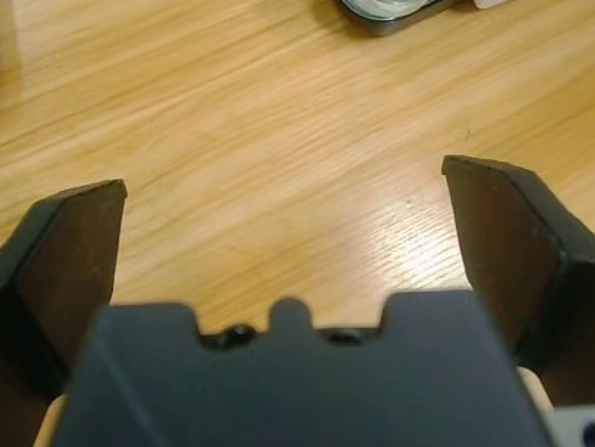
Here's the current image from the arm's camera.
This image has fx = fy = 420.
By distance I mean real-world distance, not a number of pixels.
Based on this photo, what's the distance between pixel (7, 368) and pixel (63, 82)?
237 mm
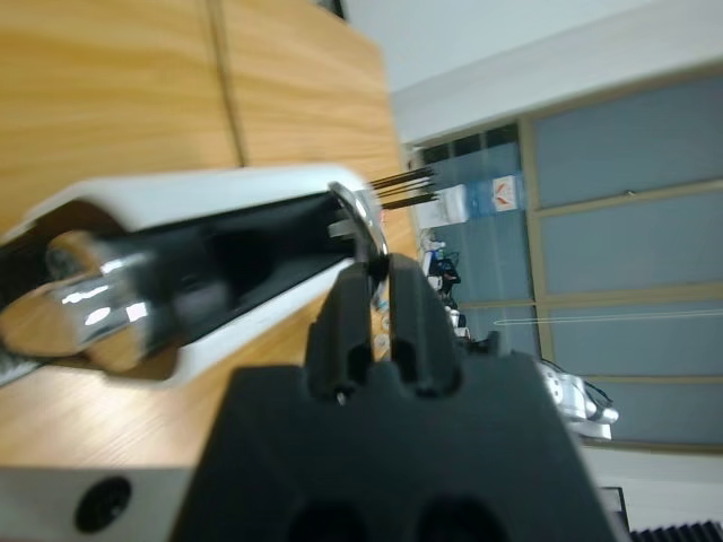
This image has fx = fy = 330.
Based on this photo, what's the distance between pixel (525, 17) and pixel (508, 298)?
1521 mm
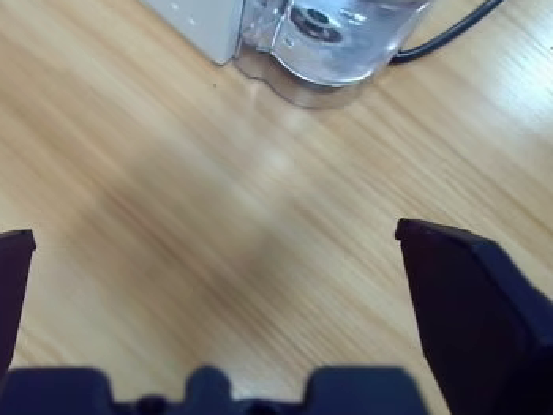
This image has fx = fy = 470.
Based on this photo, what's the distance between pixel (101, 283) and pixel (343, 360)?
127 mm
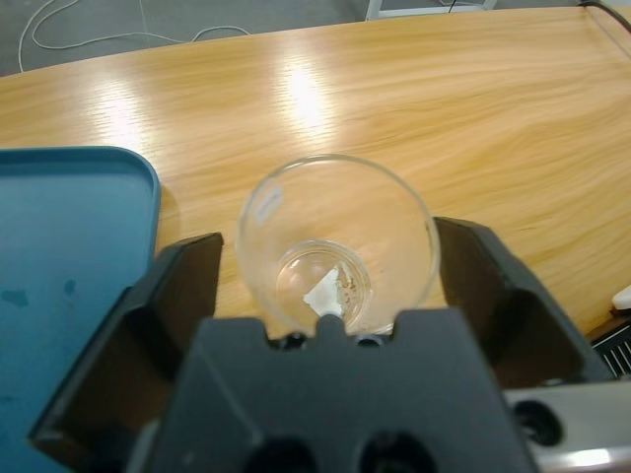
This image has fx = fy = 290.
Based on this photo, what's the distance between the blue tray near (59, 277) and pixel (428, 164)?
252 mm
